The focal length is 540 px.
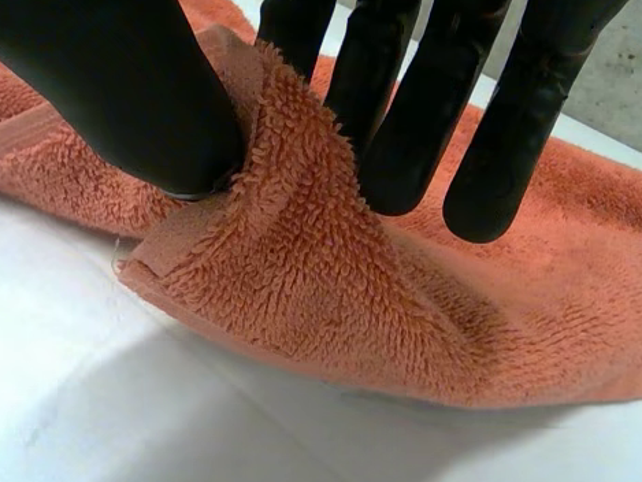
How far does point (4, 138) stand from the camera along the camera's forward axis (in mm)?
177

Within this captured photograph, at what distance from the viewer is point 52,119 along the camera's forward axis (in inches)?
6.87

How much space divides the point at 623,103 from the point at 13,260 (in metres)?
0.58

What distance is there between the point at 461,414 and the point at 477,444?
11mm

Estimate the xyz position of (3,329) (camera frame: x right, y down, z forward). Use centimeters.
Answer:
(-8.8, 2.4, 14.8)

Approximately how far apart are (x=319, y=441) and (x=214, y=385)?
3.4 centimetres

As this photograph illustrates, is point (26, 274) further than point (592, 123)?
No

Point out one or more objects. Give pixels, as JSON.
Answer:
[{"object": "towel", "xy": [334, 285]}]

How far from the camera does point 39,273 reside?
16.7cm

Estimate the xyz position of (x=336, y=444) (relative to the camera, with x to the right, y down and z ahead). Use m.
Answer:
(0.004, 0.058, 0.154)

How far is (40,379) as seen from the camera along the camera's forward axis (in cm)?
14.0

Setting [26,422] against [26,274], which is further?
[26,274]

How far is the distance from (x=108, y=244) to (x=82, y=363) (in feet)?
0.17

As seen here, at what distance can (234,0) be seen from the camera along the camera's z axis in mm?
522

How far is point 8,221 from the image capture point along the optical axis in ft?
0.59

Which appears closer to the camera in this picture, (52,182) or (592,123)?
(52,182)

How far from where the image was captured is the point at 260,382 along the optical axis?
0.16 meters

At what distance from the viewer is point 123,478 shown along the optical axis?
12.8 cm
